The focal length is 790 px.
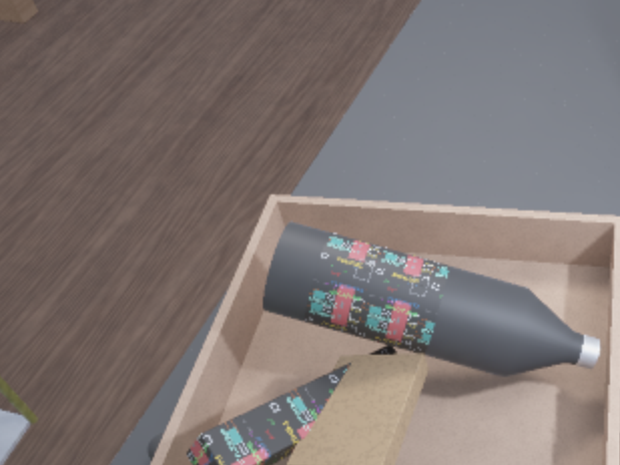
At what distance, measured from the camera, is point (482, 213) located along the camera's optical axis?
0.842 metres

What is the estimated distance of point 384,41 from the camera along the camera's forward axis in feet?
8.216

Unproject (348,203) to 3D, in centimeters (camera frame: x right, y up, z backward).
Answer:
(4.4, 3.3, -89.5)

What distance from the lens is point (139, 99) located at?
2523mm

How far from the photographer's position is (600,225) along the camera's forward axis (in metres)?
0.801

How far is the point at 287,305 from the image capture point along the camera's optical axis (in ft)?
2.376

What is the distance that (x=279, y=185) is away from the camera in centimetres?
212.4

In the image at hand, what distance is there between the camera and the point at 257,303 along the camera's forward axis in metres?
0.889

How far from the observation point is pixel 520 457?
0.715 metres

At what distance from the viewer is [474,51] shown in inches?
46.44
